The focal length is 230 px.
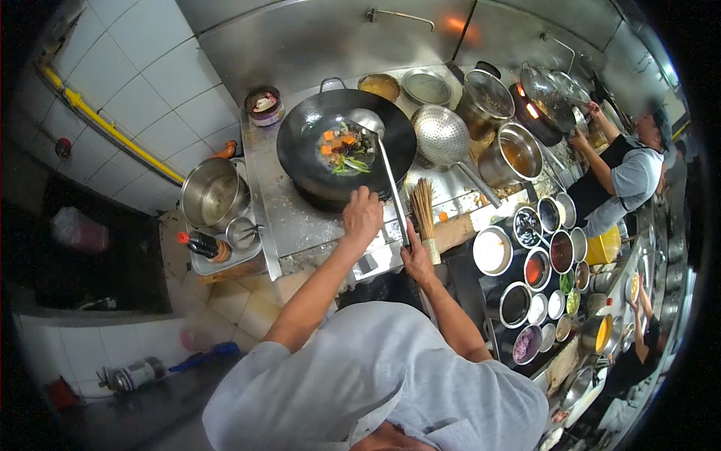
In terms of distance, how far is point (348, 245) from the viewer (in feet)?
1.601

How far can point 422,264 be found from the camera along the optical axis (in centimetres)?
54.7

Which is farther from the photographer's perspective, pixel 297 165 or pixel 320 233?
pixel 320 233

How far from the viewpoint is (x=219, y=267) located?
0.772m

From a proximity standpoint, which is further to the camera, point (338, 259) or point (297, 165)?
point (297, 165)

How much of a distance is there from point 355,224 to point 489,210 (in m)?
0.584

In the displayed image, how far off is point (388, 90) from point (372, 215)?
2.123 ft

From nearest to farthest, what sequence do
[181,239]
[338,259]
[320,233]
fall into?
1. [338,259]
2. [181,239]
3. [320,233]

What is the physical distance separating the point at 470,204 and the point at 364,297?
799 mm

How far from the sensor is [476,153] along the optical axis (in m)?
0.849

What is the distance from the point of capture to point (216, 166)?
33.11 inches

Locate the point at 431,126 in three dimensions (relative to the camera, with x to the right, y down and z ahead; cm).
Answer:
(31.7, -34.3, 81.9)

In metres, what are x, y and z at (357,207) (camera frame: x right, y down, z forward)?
(0.016, -0.015, 0.510)

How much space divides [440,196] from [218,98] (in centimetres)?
113.5

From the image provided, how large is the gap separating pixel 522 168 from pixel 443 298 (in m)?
0.673

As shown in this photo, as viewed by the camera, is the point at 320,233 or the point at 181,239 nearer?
the point at 181,239

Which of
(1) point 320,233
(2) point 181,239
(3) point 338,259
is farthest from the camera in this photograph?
(1) point 320,233

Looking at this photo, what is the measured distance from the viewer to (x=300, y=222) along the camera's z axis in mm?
798

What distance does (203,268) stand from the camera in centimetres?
75.9

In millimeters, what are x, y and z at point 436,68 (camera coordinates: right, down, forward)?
(460, -778, 987)

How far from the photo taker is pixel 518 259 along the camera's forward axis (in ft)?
2.364

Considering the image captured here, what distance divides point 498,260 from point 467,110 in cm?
57.2

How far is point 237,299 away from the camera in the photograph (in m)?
1.299
